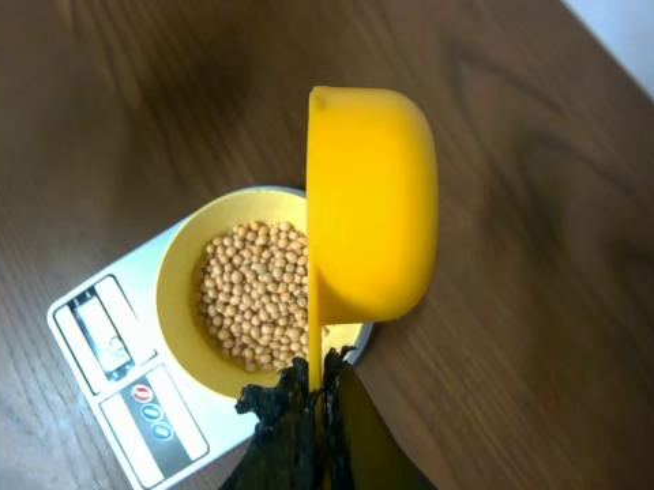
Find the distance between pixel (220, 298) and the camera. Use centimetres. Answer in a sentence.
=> From the lens, pixel (220, 298) is about 27.7 centimetres away.
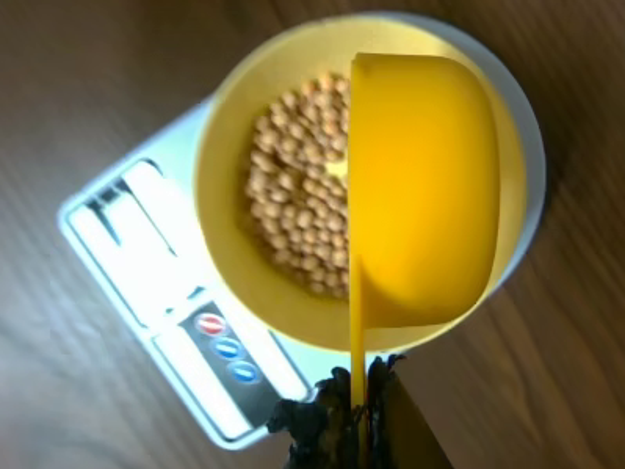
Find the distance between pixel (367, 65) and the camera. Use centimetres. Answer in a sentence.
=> From the lens, pixel (367, 65) is about 10.1 centimetres away.
